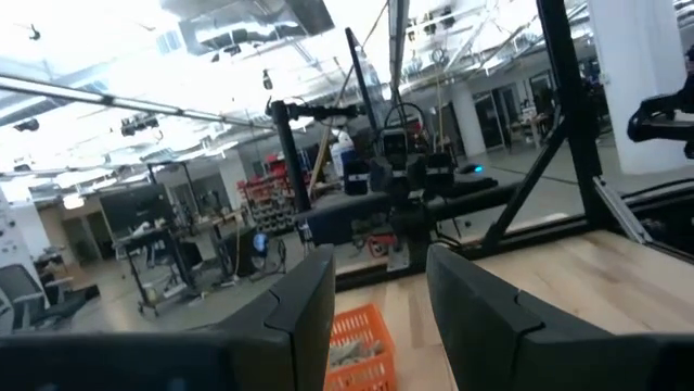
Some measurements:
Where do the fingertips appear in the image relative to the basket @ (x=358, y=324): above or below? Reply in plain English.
The fingertips appear above the basket @ (x=358, y=324) in the image.

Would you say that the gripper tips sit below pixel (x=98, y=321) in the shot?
No.

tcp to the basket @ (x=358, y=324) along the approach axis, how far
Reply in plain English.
Looking down the gripper's axis, the fingertips are behind the basket @ (x=358, y=324) by 0.327 m.

